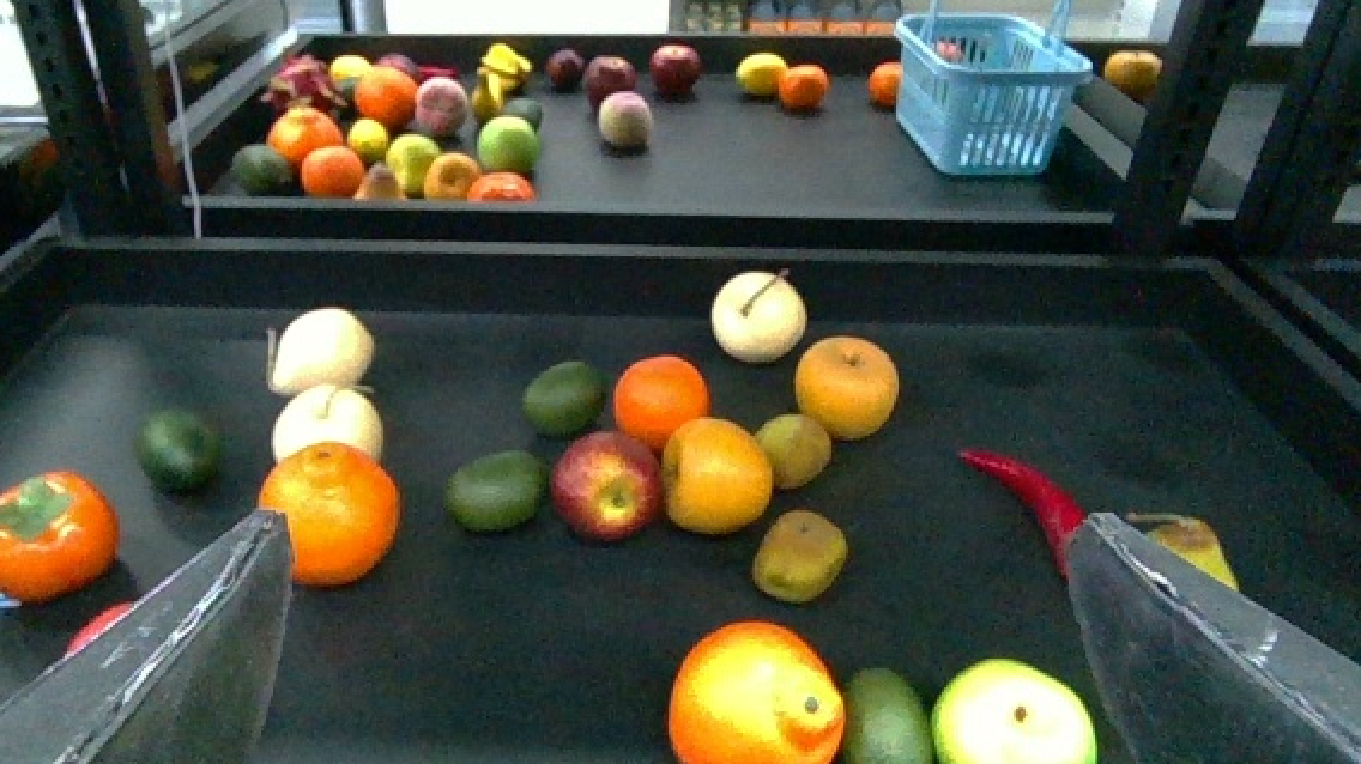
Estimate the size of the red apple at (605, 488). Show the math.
Real span ≈ 8.1 cm
Opposite edges: (601, 431), (609, 539)
Apparent span = √((609 - 601)² + (539 - 431)²) = 108 px
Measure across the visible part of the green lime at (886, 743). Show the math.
Real span ≈ 5.0 cm
Opposite edges: (844, 743), (933, 743)
Apparent span = 933 - 844 = 89 px
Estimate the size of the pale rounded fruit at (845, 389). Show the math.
Real span ≈ 9.3 cm
Opposite edges: (845, 336), (845, 439)
Apparent span = 439 - 336 = 103 px
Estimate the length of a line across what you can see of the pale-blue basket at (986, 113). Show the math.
Real span ≈ 28.2 cm
Opposite edges: (902, 74), (1091, 74)
Apparent span = 1091 - 902 = 189 px
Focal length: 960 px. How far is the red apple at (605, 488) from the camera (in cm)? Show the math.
Distance = focal length · real span / apparent span = 960 · 8.1 / 108 = 72.0 cm
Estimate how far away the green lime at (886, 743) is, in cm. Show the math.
Distance = focal length · real span / apparent span = 960 · 5.0 / 89 = 53.9 cm
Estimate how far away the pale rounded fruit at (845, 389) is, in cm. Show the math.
Distance = focal length · real span / apparent span = 960 · 9.3 / 103 = 86.7 cm
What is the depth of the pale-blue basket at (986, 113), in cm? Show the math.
Distance = focal length · real span / apparent span = 960 · 28.2 / 189 = 143.2 cm
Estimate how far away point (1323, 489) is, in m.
0.760
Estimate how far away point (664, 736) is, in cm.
57.1
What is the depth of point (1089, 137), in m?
1.318
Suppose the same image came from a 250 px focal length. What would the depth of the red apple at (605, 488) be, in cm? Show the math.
Distance = focal length · real span / apparent span = 250 · 8.1 / 108 = 18.8 cm
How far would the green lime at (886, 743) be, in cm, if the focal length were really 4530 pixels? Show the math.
Distance = focal length · real span / apparent span = 4530 · 5.0 / 89 = 254.5 cm
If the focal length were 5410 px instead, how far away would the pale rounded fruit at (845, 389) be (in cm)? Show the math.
Distance = focal length · real span / apparent span = 5410 · 9.3 / 103 = 488.5 cm
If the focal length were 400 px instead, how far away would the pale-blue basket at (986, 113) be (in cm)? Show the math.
Distance = focal length · real span / apparent span = 400 · 28.2 / 189 = 59.7 cm
